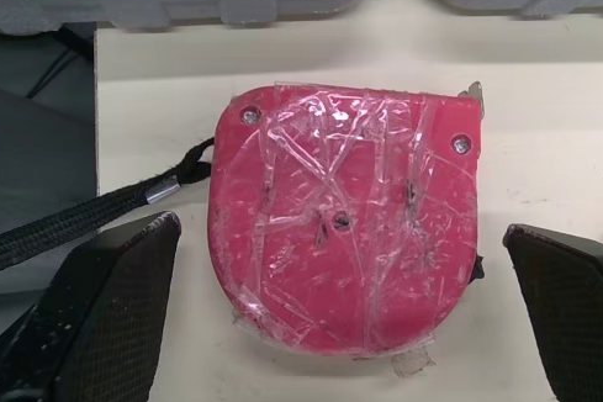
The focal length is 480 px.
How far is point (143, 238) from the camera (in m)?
0.08
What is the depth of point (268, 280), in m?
0.09
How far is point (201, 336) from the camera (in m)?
0.10
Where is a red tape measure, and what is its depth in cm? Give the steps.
Location: (345, 249)
Edge pixels: (207, 211), (476, 231)
Apparent span = sqrt((476 - 207)^2 + (231 - 211)^2) = 270 px
Real span: about 5.3 cm
Distance from the camera = focal length * real span / apparent span = 480 * 5.3 / 270 = 9.4 cm
